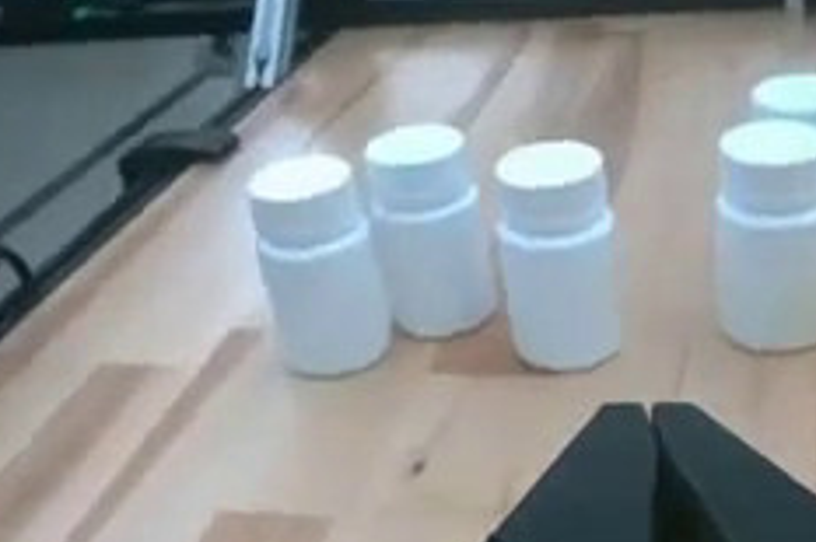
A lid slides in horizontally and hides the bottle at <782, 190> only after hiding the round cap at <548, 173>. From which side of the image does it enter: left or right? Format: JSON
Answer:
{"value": "left"}
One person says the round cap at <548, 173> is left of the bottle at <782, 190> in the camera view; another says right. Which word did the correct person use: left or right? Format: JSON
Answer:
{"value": "left"}
